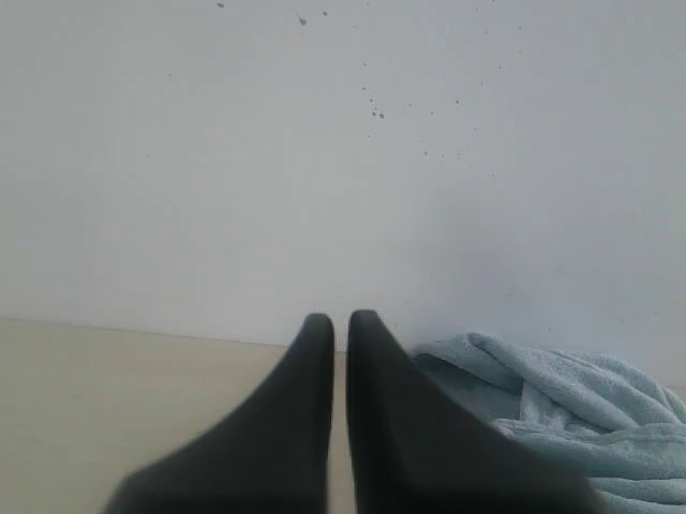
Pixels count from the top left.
Query: Estimate the distance that separates pixel column 240, row 198 and the towel at pixel column 579, row 418. In inches, please. Leave out the unit.
Result: 18.1
Query: From this vantage point, how far off is the towel at pixel column 579, row 418, in inches? Leave out the unit.
Result: 22.9
Query: What distance separates pixel column 240, row 198 from the camera, in inches? Leave out the unit.
Result: 25.4
Query: Give me the range from the camera to pixel column 283, row 395. In inches, please. Leave out the unit.
Result: 3.1
Query: Tell which is farther away: pixel column 224, row 291 or pixel column 30, row 459.
Result: pixel column 224, row 291
